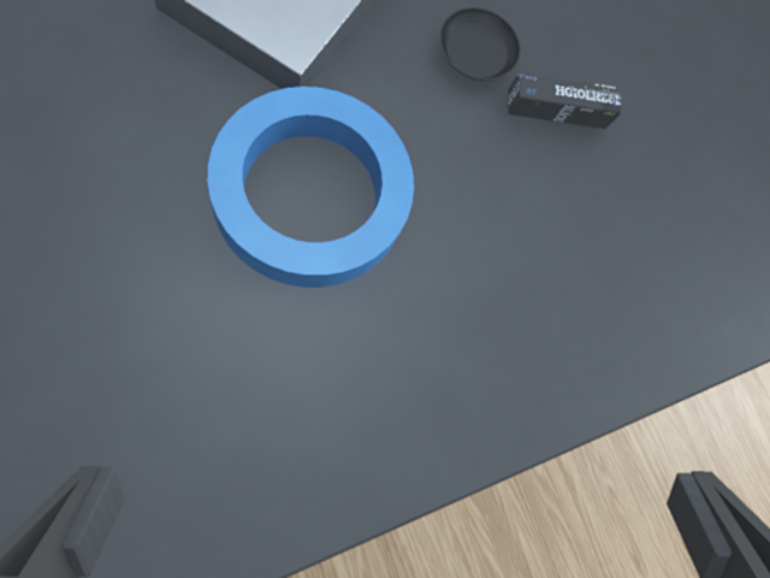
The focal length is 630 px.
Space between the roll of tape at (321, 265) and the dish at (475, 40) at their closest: 0.07m
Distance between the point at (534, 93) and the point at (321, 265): 0.18m
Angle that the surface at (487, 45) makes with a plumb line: 90 deg
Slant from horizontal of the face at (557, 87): 0 deg
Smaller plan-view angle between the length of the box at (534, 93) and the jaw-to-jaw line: 3 deg
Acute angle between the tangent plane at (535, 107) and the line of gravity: 0 deg
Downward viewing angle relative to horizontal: 71 deg
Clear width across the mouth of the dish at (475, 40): 0.05m
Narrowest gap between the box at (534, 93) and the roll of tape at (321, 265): 0.08m
